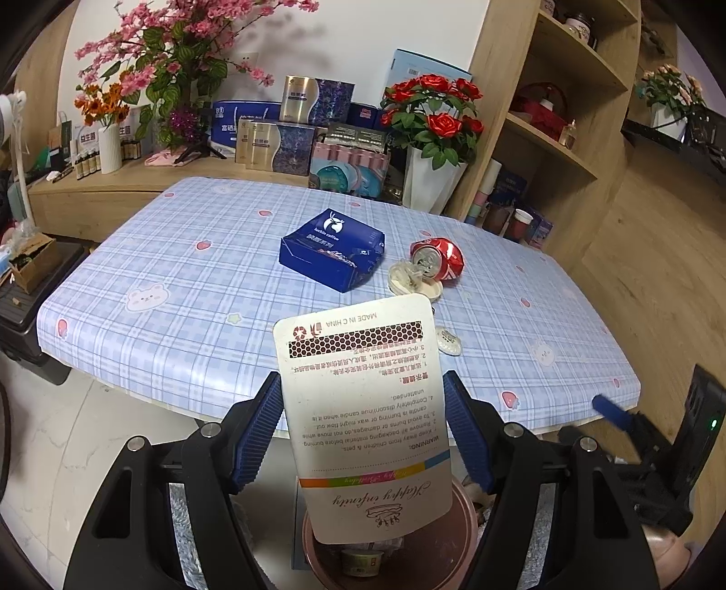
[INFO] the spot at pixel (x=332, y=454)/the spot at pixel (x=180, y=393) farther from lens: the spot at pixel (x=180, y=393)
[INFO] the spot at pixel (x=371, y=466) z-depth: 9.8 centimeters
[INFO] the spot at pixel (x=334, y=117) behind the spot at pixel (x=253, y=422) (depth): 64.7 centimeters
